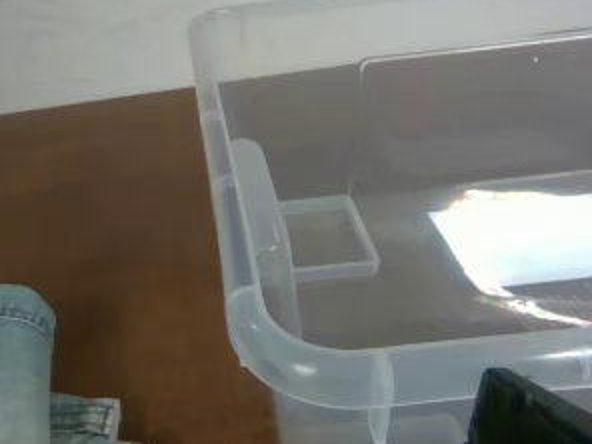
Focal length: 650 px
[INFO] viewer distance to the spot at pixel (173, 353): 33.5 cm.
[INFO] the spot at pixel (379, 243) depth (from camera): 40.6 cm.
[INFO] farther object (the spot at pixel (539, 175) | the spot at pixel (5, 315)): The spot at pixel (539, 175).
[INFO] range to the spot at pixel (503, 103): 40.8 cm.
[INFO] the spot at pixel (213, 327) z-depth: 35.0 cm.
[INFO] the spot at pixel (381, 307) camera range: 36.2 cm.
